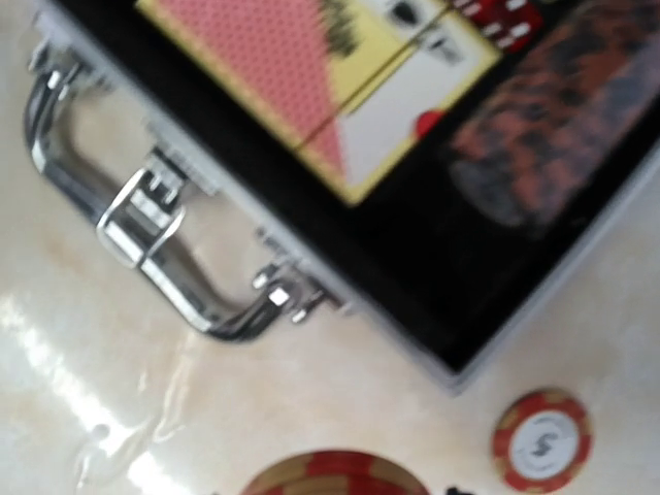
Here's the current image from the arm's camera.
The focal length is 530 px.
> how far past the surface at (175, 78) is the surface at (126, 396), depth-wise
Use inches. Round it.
1 inch
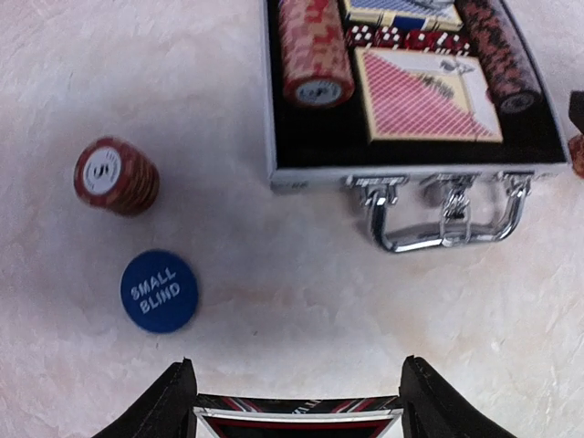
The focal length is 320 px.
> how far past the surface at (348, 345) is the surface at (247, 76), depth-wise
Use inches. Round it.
1 inch
